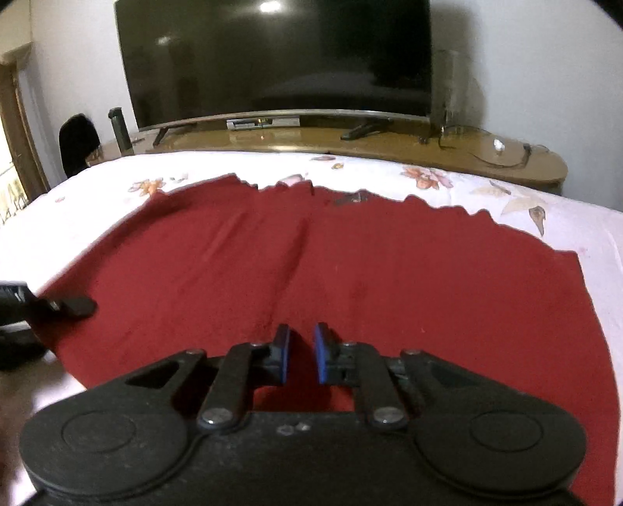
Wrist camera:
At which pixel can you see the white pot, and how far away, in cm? I'd need a view that shows the white pot, and this one doesn't.
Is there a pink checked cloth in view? no
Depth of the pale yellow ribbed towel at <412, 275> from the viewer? I can't find the pale yellow ribbed towel in this picture.
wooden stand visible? yes
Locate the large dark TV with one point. <273, 58>
